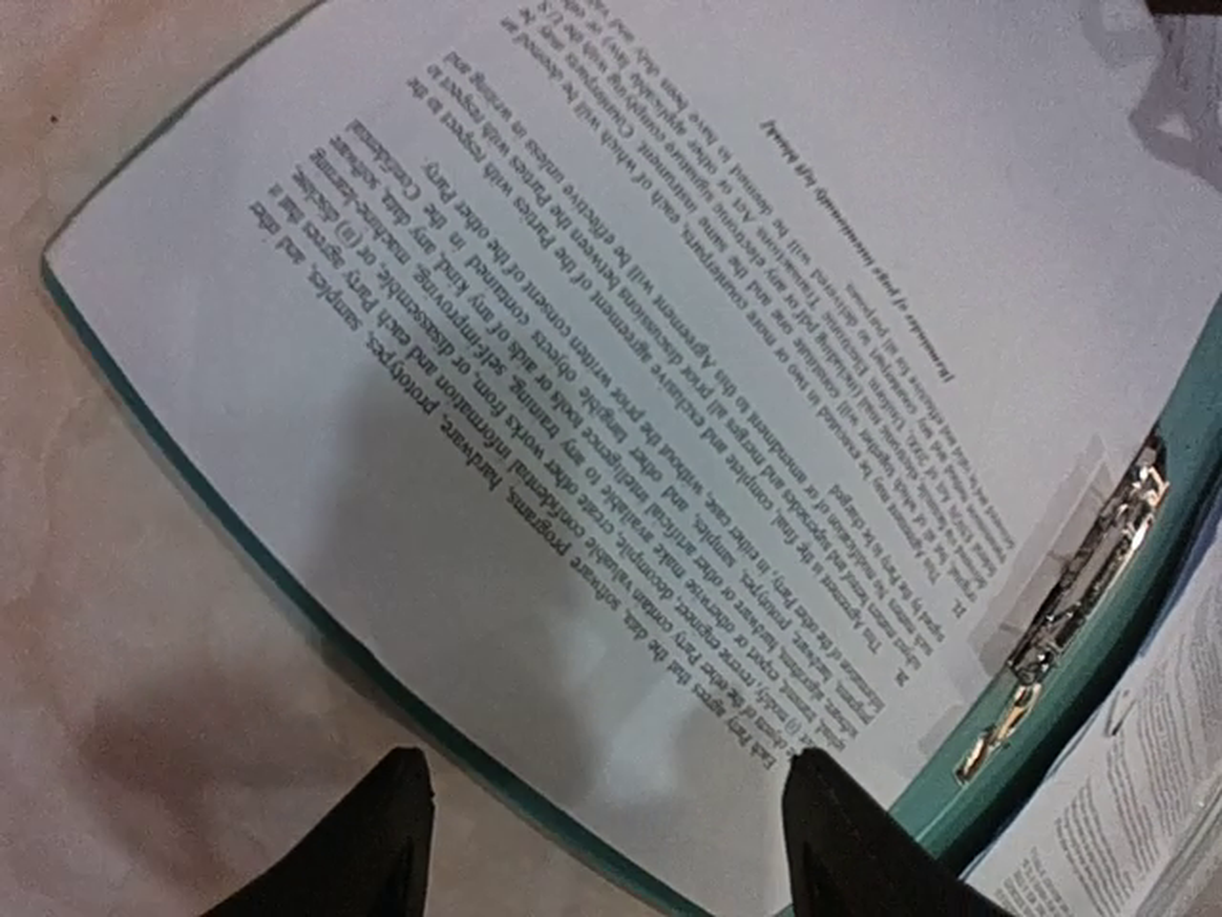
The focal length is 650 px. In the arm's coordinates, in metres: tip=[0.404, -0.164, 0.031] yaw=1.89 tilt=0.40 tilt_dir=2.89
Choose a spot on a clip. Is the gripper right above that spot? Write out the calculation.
Clip: pixel (1077, 574)
Spot straight below the gripper: (576, 707)
Gap right in the image ≈ 0.128 m
Gap up in the image ≈ 0.017 m
Image right, in the arm's axes = (cos(yaw), sin(yaw)) = (cos(1.89), sin(1.89)) = (-0.314, 0.949)
Image up, in the arm's axes = (-sin(yaw), cos(yaw)) = (-0.949, -0.314)
Move = gap right × image right + gap up × image up = 0.128 × (-0.314, 0.949) + 0.017 × (-0.949, -0.314) = (-0.056, 0.116) m
New position = tip + move = (0.404, -0.164) + (-0.056, 0.116) = (0.348, -0.048) m
Distance to move = √((-0.056)² + 0.116²) = 0.129 m
Lined up (within 0.02 m)? 0.129 ≥ 0.02, so no
